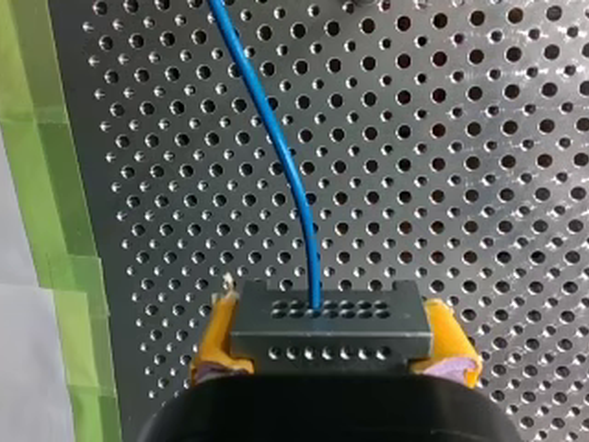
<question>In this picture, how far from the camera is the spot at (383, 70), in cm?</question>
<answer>32.3 cm.</answer>
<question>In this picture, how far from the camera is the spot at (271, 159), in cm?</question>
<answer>35.1 cm.</answer>
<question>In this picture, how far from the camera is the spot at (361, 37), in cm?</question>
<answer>32.0 cm.</answer>
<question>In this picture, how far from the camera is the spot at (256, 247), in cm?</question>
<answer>37.2 cm.</answer>
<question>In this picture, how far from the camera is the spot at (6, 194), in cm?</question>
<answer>39.7 cm.</answer>
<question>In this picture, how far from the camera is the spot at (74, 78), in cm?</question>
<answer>36.1 cm.</answer>
